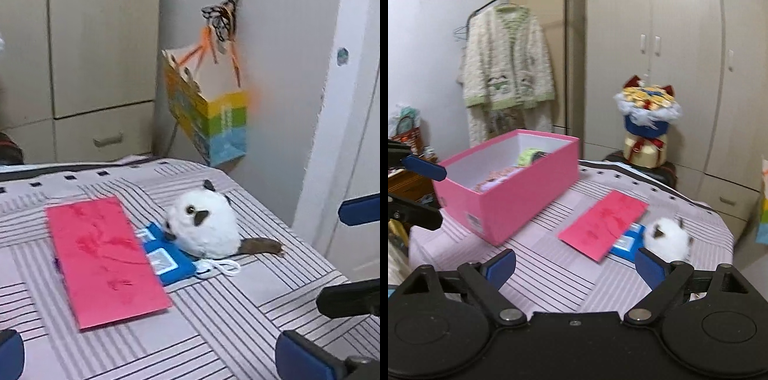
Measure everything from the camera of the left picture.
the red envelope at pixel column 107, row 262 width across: 9.0cm.
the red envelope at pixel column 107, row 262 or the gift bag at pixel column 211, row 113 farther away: The gift bag.
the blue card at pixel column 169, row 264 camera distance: 43.1cm.
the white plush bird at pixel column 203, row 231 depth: 43.7cm.
